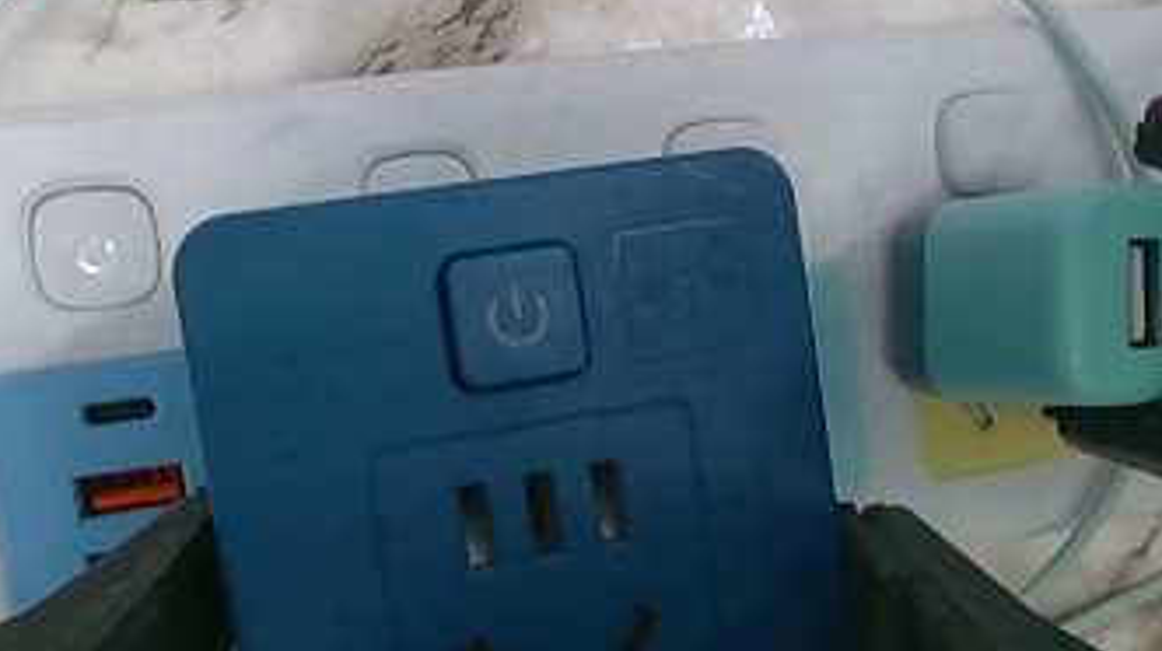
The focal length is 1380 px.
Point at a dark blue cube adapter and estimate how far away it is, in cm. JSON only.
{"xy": [516, 453], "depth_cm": 12.7}
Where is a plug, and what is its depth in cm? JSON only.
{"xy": [1114, 292], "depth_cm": 15.6}
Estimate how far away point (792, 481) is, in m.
0.133
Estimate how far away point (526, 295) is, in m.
0.126
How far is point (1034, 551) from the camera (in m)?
0.239
